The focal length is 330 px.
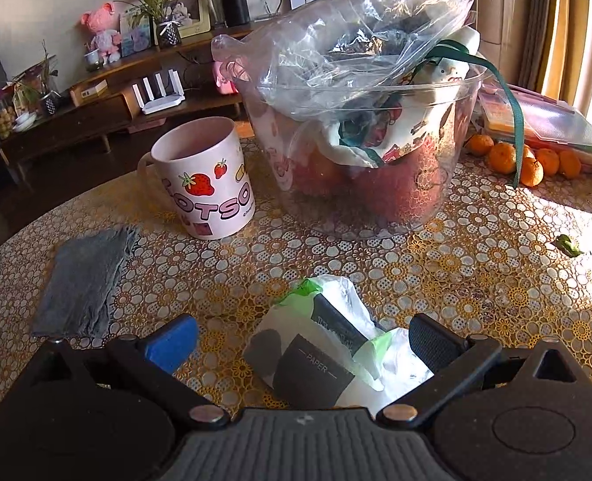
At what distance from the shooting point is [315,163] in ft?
0.869

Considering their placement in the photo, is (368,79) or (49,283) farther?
(49,283)

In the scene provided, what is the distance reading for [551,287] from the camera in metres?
0.218

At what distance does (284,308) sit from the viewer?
20.1 centimetres

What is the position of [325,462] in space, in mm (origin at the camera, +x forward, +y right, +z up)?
(48, 5, -38)

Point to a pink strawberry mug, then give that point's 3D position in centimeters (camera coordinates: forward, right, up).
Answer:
(203, 177), at (26.2, -7.7, 5.2)

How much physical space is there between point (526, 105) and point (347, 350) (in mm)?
421

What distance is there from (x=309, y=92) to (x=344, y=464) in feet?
0.744

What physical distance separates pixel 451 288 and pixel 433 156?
108 millimetres

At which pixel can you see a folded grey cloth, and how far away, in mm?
(83,283), 280 mm

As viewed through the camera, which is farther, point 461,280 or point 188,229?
point 188,229

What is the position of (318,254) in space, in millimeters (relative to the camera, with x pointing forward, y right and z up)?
(283, 20, -12)

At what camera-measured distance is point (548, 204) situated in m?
0.284

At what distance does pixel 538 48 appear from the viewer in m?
0.966

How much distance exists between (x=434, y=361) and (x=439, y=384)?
0.041 metres

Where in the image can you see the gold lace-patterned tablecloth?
(461, 269)

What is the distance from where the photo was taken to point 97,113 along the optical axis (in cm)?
142.1

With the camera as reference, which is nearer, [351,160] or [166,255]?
[351,160]

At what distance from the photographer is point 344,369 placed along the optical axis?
161 millimetres

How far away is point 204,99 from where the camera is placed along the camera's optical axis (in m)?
1.493
